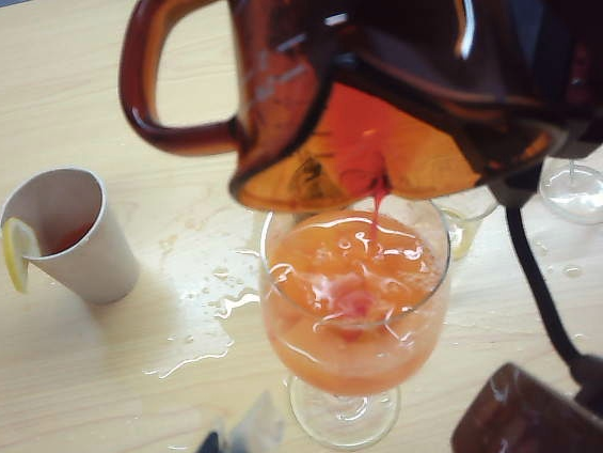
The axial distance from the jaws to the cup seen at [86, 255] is 22.0 centimeters.
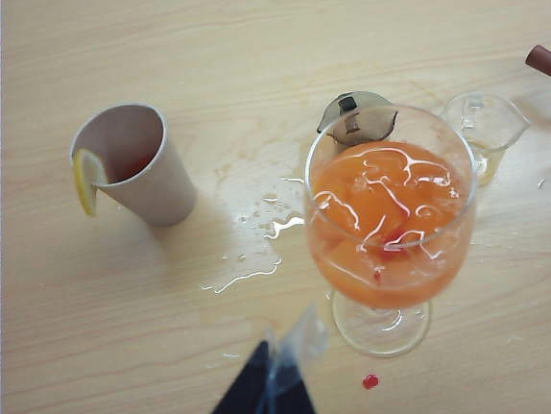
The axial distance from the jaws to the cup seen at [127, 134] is 27.5 centimeters.
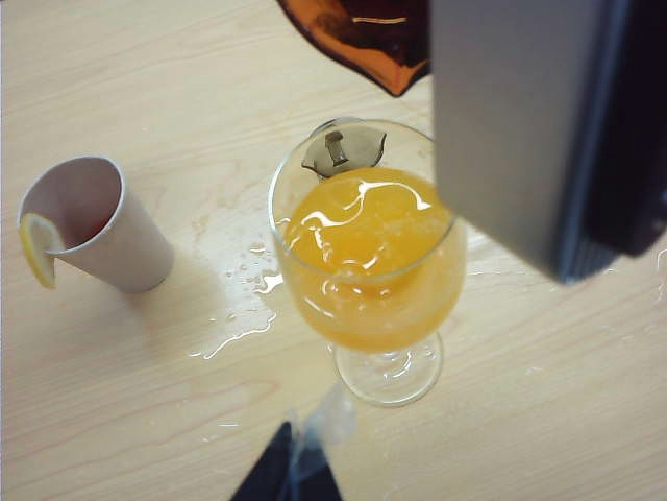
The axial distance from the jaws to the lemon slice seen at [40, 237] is 19.1 centimeters.
